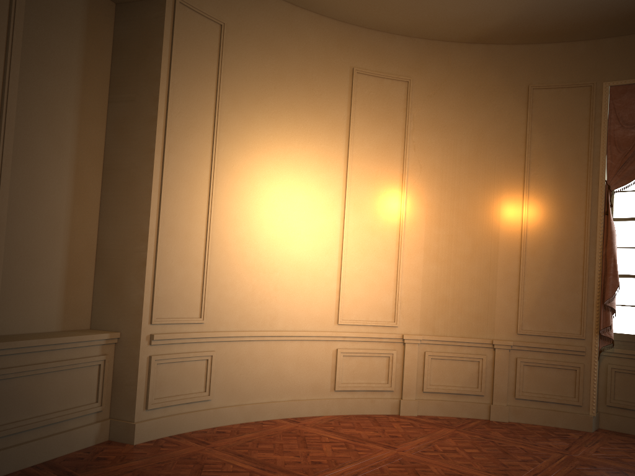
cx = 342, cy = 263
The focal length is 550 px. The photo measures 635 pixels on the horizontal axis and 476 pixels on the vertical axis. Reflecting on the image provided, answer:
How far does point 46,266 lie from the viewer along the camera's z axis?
4.24m

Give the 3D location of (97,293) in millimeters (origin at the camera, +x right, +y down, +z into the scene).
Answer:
(-2096, 257, 4687)

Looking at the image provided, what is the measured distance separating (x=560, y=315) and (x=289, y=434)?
3183 millimetres

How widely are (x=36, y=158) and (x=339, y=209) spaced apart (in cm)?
292

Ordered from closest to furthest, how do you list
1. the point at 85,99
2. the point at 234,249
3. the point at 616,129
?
the point at 85,99
the point at 234,249
the point at 616,129

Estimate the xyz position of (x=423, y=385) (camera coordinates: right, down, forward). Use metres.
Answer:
(0.90, 1.36, 6.13)

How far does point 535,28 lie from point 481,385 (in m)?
3.93

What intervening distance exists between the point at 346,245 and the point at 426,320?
1254mm

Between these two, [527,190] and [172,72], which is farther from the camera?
[527,190]

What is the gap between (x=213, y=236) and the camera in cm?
510

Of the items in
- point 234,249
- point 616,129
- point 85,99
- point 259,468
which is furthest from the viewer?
point 616,129

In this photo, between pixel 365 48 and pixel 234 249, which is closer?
pixel 234 249

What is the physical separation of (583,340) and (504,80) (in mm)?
3034

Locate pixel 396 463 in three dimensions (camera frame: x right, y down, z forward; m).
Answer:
(0.43, 1.59, 4.36)

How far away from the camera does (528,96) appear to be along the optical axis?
624cm

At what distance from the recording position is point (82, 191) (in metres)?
4.55

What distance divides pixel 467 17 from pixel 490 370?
381 centimetres

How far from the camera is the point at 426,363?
614 centimetres

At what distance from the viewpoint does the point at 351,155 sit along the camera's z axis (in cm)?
601

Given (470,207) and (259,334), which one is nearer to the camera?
(259,334)

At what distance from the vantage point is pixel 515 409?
19.9 ft

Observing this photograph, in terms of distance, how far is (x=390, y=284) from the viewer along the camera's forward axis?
6133mm

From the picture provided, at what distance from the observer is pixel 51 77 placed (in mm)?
4209
